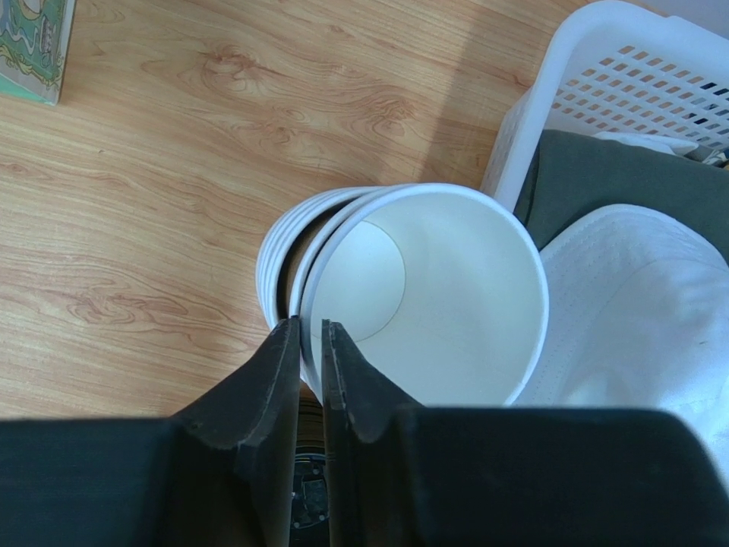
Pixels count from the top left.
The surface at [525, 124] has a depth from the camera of 27.8 centimeters.
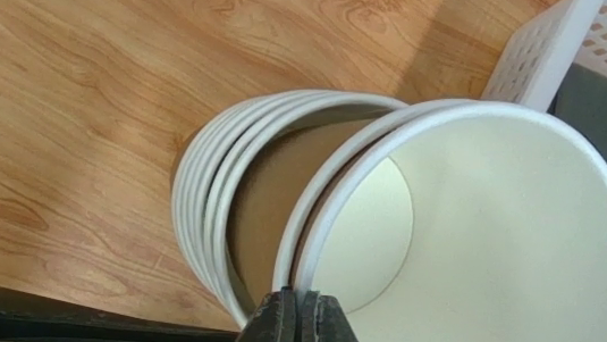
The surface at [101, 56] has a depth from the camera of 36.1 centimeters.
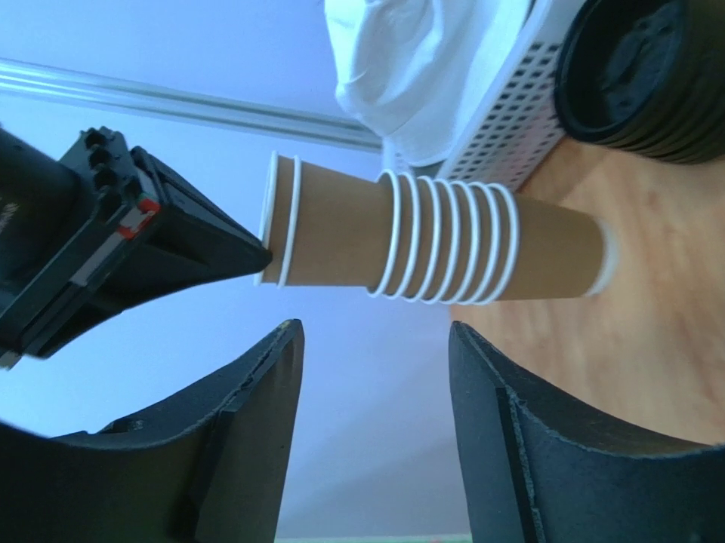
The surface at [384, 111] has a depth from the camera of 41.2 centimeters.
